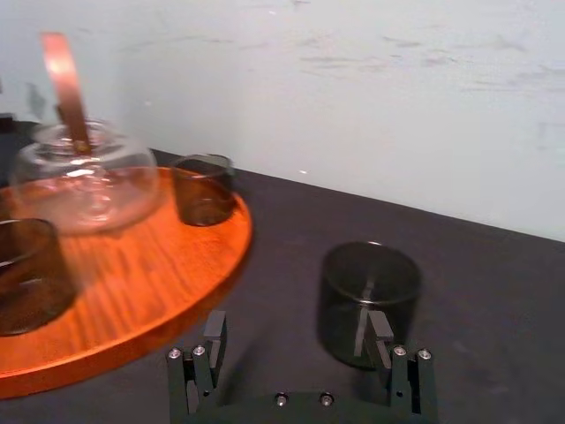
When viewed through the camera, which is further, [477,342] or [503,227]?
[503,227]

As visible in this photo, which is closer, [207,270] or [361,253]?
[361,253]

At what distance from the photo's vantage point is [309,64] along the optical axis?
0.42 meters

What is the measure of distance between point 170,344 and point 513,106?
378 mm

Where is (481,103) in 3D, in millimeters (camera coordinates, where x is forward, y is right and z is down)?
(353, 202, -116)

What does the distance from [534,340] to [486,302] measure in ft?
0.14

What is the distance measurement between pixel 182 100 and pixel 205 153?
8.9 cm

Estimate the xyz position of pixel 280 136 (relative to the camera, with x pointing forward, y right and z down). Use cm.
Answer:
(48.6, -0.6, -11.3)

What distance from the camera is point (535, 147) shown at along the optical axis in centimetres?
34.6

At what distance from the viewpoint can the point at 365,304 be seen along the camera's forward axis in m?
0.20

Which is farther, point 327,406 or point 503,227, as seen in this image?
point 503,227

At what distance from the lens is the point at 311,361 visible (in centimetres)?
22.9

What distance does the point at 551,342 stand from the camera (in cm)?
24.3

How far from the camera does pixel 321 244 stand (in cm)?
35.2

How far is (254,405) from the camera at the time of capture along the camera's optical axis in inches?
4.73

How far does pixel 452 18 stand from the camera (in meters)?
0.34

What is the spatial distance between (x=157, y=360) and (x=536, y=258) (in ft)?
1.14
